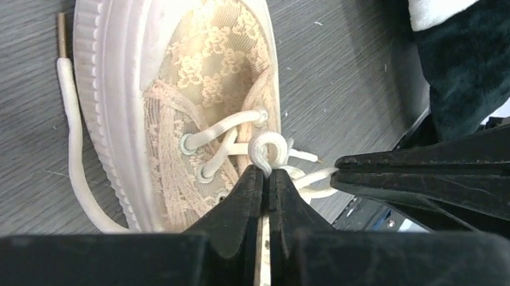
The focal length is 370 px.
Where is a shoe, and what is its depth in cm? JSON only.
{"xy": [175, 60], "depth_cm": 15.0}
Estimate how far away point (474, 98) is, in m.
0.34
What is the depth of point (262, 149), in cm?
13.6
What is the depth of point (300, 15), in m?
0.27
